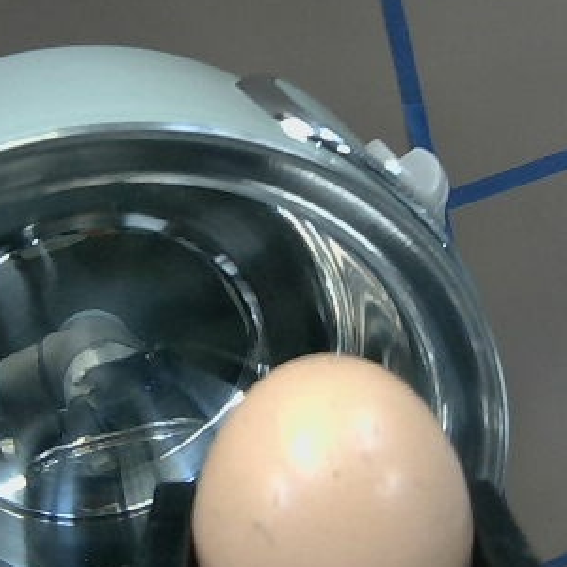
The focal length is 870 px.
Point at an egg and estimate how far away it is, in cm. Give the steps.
Position in the image: (332, 517)
Edges: (194, 511), (469, 511)
Apparent span = 469 − 194 = 275 px
Real span ≈ 4.5 cm
Distance from the camera = focal length × real span ÷ apparent span = 870 × 4.5 ÷ 275 = 14.2 cm
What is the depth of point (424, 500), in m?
0.136
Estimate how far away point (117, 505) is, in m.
0.353
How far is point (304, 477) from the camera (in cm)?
13.4
